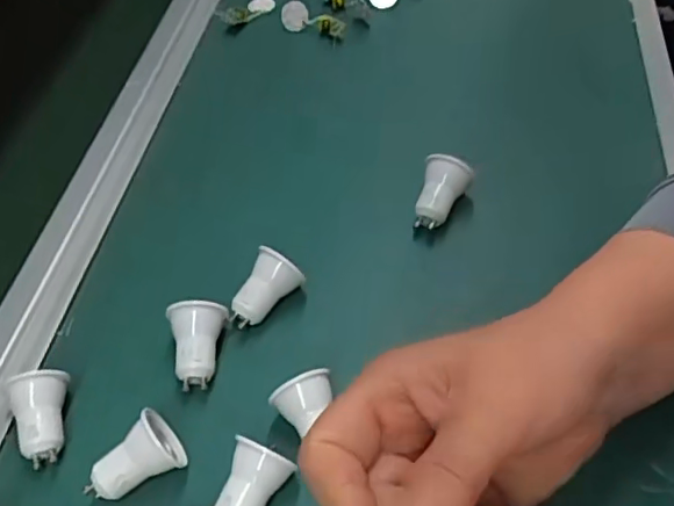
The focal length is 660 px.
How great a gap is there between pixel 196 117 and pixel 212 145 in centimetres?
3.7

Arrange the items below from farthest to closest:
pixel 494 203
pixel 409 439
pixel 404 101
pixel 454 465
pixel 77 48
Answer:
pixel 77 48
pixel 494 203
pixel 404 101
pixel 409 439
pixel 454 465

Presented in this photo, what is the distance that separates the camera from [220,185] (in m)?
0.728

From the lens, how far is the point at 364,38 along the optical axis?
0.596 metres

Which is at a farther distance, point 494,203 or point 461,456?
point 494,203

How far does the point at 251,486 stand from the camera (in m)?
0.307

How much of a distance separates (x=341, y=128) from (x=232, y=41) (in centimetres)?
14.7

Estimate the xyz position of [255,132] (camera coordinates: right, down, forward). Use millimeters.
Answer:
(-86, -126, 696)

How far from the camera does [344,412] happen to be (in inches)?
9.59

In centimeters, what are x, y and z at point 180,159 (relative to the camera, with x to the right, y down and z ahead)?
(-16.5, -9.9, 70.2)

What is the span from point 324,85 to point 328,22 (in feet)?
0.294

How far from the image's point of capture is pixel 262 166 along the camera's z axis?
28.69 inches

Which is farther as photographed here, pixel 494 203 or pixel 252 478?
pixel 494 203

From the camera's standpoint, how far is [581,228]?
2.607 ft

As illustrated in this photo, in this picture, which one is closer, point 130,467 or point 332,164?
point 130,467

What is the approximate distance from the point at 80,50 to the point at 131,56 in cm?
10.9

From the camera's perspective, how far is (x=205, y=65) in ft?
2.063

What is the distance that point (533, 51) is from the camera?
65.0cm

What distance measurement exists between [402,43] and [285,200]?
23.3cm

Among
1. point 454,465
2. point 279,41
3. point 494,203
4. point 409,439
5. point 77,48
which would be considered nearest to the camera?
point 454,465

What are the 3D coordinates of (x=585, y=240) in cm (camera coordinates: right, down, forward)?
(29.6, -1.5, 79.3)

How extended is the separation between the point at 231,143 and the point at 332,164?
0.112 m

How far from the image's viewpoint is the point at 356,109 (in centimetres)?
67.3
